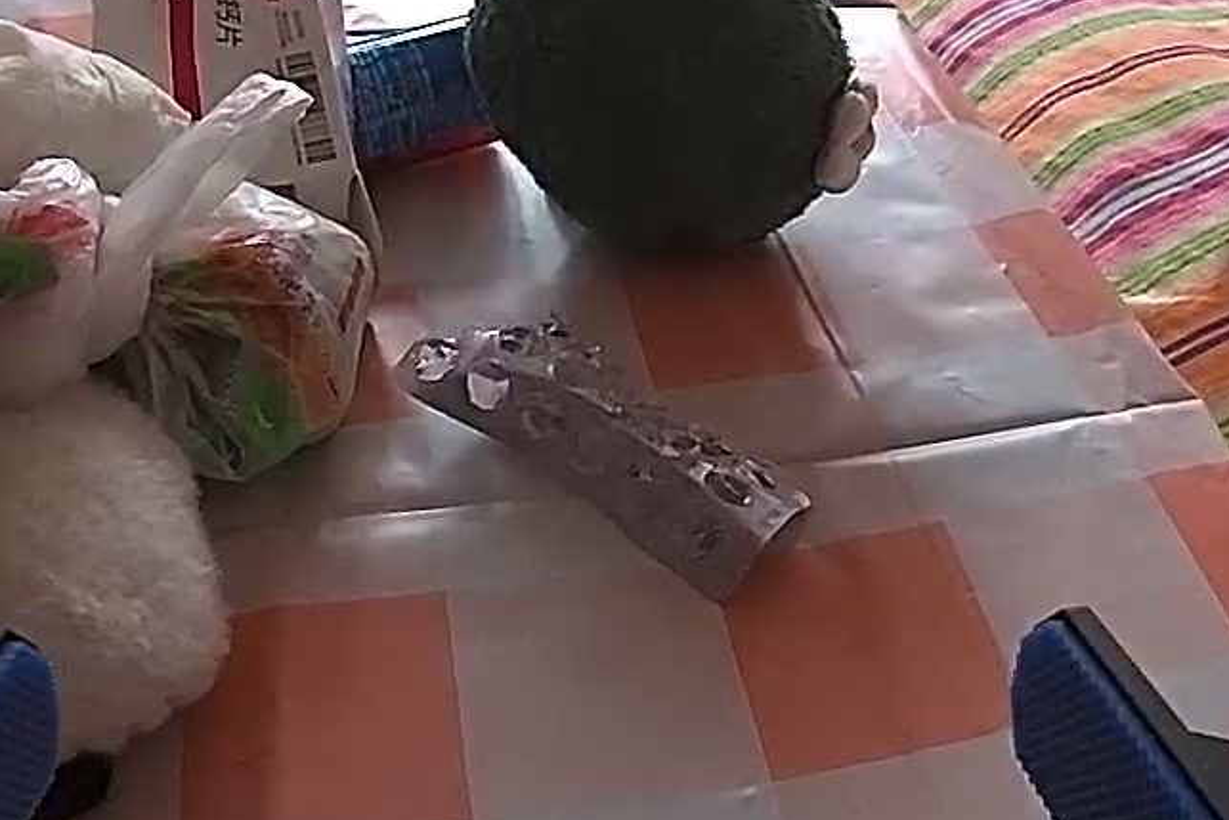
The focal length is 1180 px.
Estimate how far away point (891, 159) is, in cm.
37.6
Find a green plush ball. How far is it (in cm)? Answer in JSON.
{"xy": [660, 58], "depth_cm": 29.3}
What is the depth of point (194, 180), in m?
0.234
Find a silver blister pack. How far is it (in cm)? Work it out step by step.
Pixel: (603, 453)
Edge pixels: (564, 490), (630, 394)
Size in pixels = sqrt((630 - 564)**2 + (490 - 394)**2) = 116 px
Actual size ~ 2.7 cm
Distance from the camera = focal length * actual size / size in pixels = 1180 * 2.7 / 116 = 27.5 cm
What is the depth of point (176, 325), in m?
0.243
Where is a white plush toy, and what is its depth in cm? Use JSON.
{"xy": [48, 564], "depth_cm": 19.3}
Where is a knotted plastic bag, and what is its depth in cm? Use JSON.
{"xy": [230, 335], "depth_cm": 24.5}
